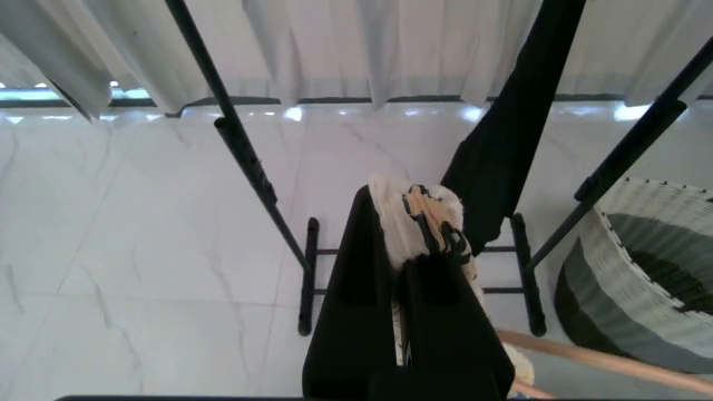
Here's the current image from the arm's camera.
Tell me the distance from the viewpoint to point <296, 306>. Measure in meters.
1.19 m
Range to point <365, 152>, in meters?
1.50 m
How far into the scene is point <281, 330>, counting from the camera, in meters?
1.16 m
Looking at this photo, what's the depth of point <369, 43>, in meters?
1.36 m
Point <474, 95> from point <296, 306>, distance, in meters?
1.11 m
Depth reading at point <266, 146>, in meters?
1.55 m
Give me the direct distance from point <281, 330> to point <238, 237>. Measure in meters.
0.38 m
